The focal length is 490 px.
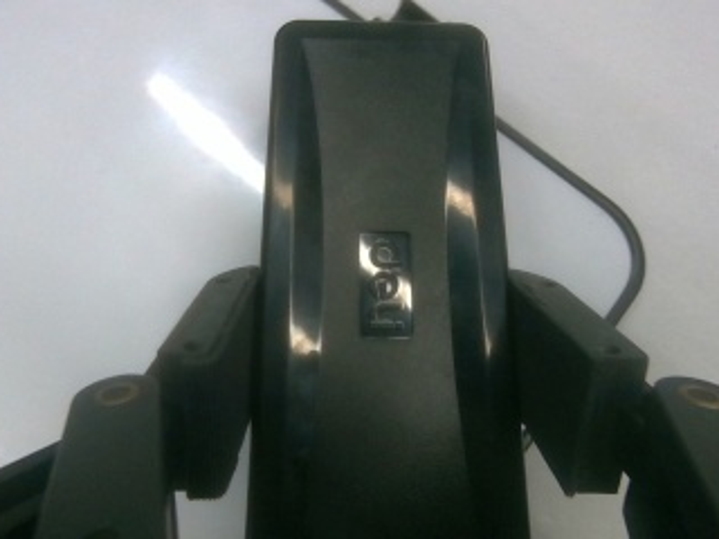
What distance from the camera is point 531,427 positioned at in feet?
0.266

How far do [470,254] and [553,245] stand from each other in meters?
0.055

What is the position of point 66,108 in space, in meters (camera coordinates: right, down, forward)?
(-0.084, -0.046, 0.135)

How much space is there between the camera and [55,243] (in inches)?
4.87

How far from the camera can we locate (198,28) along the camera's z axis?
0.146 metres

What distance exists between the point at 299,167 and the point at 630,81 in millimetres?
121

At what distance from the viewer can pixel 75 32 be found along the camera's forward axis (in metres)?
0.143

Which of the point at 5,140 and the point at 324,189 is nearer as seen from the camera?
the point at 324,189

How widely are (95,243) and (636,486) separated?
12.7 centimetres

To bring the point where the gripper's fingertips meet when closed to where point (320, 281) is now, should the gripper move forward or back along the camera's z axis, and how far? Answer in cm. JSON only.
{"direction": "back", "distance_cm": 2.8}

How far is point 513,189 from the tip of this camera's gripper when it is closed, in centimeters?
5.4

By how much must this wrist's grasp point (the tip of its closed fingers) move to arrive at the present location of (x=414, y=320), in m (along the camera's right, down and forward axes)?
(0.006, 0.000, -0.029)

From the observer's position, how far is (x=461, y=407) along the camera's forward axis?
0.081 meters

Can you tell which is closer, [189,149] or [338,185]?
[338,185]

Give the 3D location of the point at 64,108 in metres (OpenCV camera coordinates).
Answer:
(-0.085, -0.046, 0.135)

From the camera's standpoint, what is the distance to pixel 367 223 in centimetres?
8.7

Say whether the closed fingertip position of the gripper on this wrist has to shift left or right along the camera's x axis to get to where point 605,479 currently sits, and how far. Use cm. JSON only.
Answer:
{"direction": "right", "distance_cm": 3.2}

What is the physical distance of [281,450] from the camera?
0.079 metres

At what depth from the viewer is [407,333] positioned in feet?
0.273

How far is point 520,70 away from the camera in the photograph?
153 millimetres

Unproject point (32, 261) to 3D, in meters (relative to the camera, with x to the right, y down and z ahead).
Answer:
(-0.085, -0.002, 0.122)

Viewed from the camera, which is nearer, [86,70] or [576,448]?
[576,448]

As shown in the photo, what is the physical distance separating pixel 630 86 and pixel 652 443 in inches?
5.06

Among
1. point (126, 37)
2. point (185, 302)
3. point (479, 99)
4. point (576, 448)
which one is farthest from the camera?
point (126, 37)

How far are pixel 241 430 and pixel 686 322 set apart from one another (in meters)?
0.120

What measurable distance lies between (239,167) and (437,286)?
0.074m

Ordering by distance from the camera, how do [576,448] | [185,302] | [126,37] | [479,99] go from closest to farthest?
1. [576,448]
2. [479,99]
3. [185,302]
4. [126,37]
